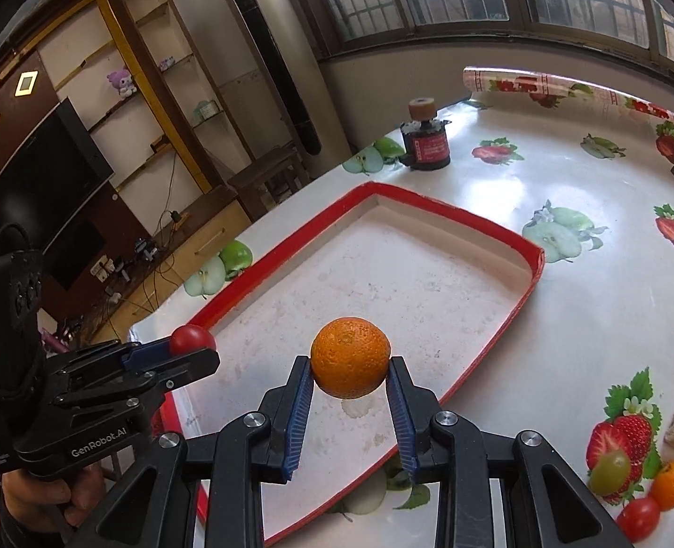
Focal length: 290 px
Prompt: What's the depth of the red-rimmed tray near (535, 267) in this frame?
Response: It's roughly 17.6cm from the lens.

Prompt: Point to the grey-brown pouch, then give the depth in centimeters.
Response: I don't see the grey-brown pouch anywhere in the frame.

